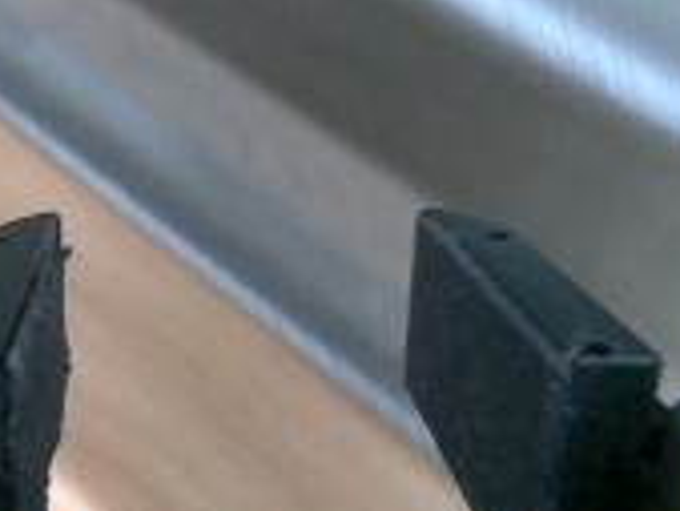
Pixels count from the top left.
Work out how far pixel (468, 86) is from pixel (191, 472). (in centimetres) Answer in a sentence.
They're about 19.1 cm apart.
What's the camera's distance to pixel (223, 183)? (in centimetres) Answer in a sentence.
Pixel (223, 183) sits about 33.8 cm away.
Can you tell how far pixel (468, 86) is from the camera? (in centimetres) Answer in a sentence.
It's 37.0 cm away.
Straight-line distance, pixel (223, 183) to pixel (247, 432)? (in centimetres) Tell me briefly.
Around 9.7 cm.
I'm trying to figure out if pixel (50, 138) or pixel (191, 472) is closer to the camera. Which? Tell me briefly.
pixel (191, 472)
In three-dimensional space, how far apart are pixel (50, 138) and pixel (525, 456)? (in centimetres) Tell me briefly.
roughly 29.4 cm
